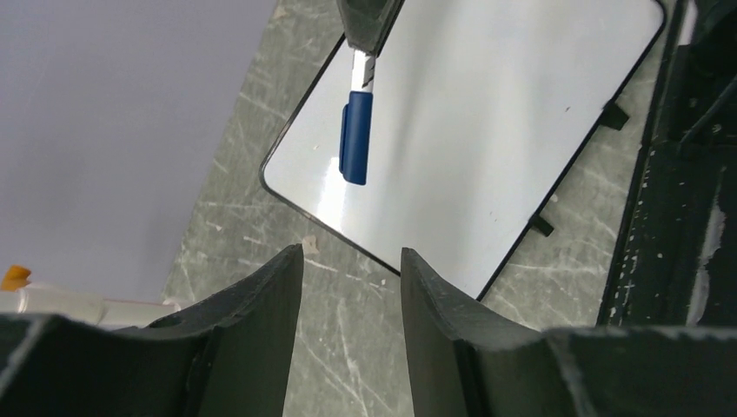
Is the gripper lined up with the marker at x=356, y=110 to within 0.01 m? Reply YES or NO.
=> NO
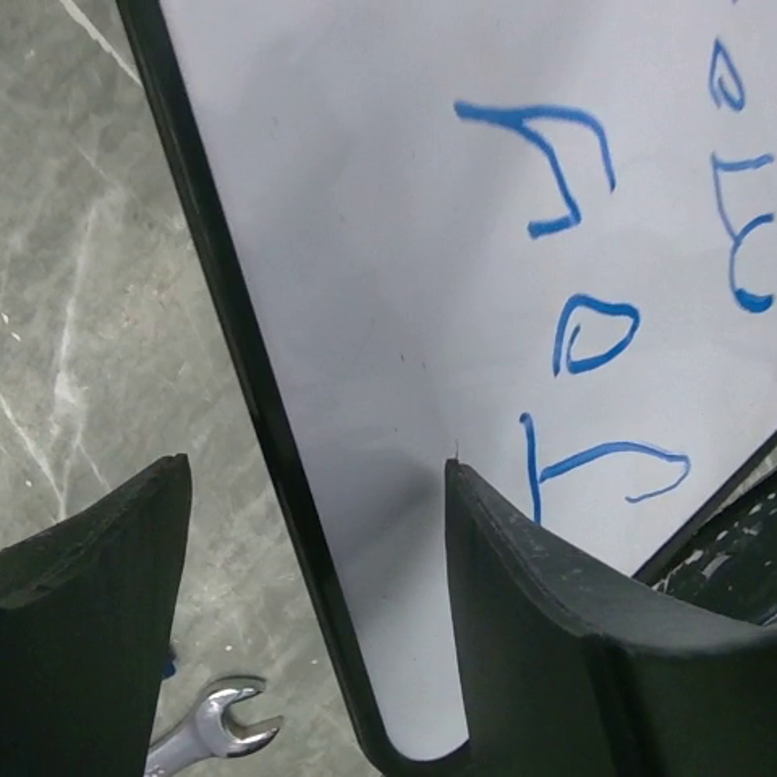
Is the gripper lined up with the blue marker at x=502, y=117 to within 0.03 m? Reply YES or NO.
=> NO
